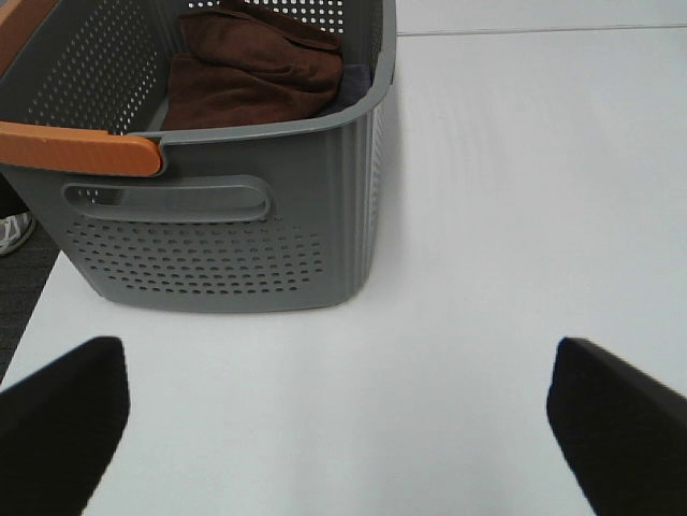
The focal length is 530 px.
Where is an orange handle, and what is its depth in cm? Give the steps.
Location: (75, 146)
Edge pixels: (78, 172), (81, 129)
Apparent size = sqrt((81 - 78)^2 + (172 - 129)^2) = 43 px
Physical size: about 2.3 cm
Depth = focal length * physical size / apparent size = 530 * 2.3 / 43 = 28.3 cm
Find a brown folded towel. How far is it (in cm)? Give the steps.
Location: (252, 70)
Edge pixels: (170, 66), (342, 59)
Apparent size = sqrt((342 - 170)^2 + (66 - 59)^2) = 172 px
Physical size: about 20.1 cm
Depth = focal length * physical size / apparent size = 530 * 20.1 / 172 = 61.9 cm
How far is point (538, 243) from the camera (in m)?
0.447
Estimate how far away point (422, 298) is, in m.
0.419
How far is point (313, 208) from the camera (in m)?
0.319
